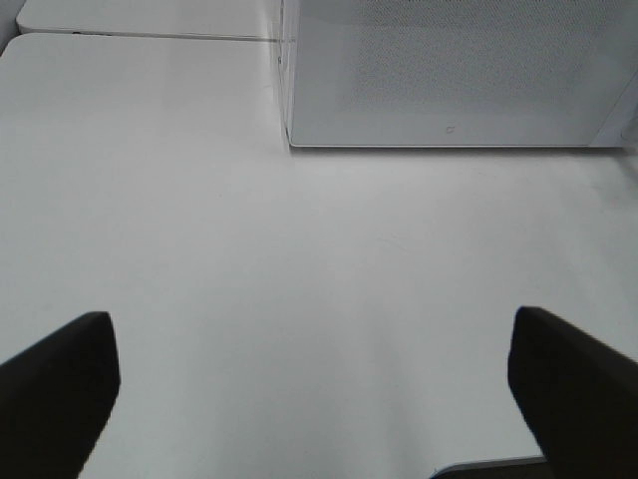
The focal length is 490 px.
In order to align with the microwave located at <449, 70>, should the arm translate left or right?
right
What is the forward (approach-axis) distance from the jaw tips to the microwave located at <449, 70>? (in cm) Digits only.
38.6
